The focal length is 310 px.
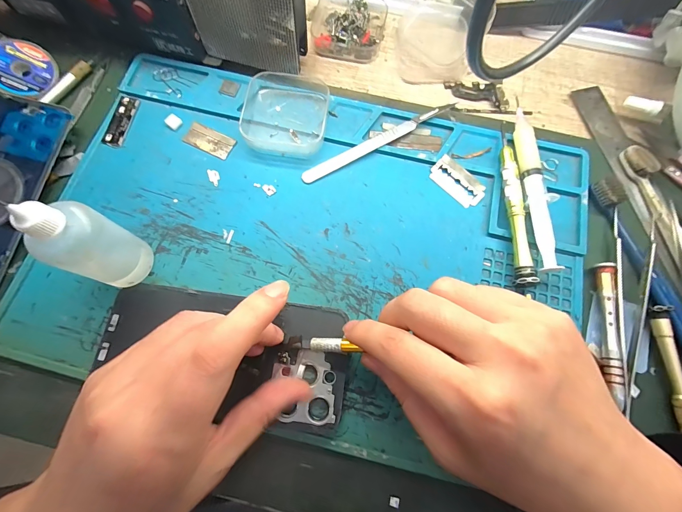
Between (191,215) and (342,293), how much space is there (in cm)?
12.5

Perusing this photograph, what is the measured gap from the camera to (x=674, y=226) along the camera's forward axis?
8.91 inches

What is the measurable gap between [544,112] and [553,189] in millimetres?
76

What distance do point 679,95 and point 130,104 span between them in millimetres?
409

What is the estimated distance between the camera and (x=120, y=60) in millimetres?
266

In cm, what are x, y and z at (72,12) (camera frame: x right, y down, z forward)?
(-20.4, -18.4, 23.7)

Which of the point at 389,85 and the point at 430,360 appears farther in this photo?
the point at 389,85

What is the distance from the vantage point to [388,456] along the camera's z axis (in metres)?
0.185

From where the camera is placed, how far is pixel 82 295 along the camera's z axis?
21.1 cm

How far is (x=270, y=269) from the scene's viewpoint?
0.219 meters

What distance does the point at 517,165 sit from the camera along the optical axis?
232 mm

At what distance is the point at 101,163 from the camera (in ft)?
0.779

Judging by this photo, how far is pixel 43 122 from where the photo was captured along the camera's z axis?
23.4cm

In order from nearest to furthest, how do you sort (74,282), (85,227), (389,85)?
1. (85,227)
2. (74,282)
3. (389,85)

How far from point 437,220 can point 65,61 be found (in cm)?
32.9

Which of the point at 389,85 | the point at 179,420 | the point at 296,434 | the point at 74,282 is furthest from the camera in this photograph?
the point at 389,85

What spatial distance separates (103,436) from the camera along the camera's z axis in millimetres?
123

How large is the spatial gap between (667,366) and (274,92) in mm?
335

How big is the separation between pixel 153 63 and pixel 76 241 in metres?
0.186

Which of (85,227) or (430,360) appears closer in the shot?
(430,360)

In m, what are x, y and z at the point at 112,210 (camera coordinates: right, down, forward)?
(-0.166, -0.033, 0.228)

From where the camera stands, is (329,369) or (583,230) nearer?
(329,369)

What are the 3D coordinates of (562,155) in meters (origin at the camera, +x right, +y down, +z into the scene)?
(0.176, -0.080, 0.248)
